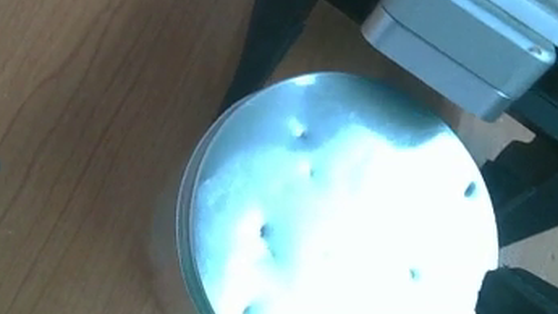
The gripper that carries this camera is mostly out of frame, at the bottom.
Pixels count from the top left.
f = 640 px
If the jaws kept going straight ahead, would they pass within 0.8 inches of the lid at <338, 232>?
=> No.
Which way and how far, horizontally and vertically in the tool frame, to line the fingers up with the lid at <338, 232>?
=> Right: 1.5 inches, down: 1.2 inches.
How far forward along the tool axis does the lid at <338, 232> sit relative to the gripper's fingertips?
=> 2.3 inches.
